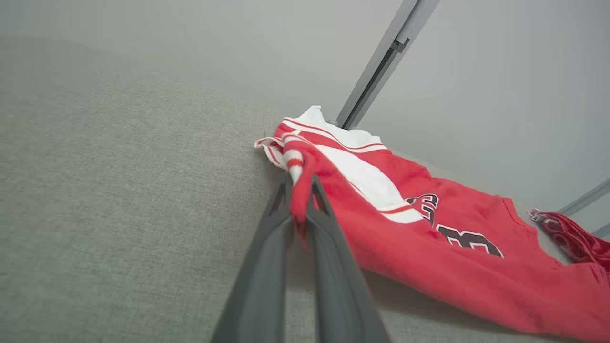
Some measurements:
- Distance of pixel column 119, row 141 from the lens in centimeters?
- 19.6cm
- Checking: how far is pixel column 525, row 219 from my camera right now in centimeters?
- 40.6cm
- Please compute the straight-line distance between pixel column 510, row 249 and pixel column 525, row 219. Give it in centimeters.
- 18.0cm
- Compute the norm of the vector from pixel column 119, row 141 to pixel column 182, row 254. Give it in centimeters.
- 12.1cm
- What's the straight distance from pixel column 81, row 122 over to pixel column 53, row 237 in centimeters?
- 11.6cm
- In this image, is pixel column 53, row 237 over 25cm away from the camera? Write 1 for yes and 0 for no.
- 0
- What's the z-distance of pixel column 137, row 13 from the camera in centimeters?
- 50.8cm
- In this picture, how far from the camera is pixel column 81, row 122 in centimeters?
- 19.7cm
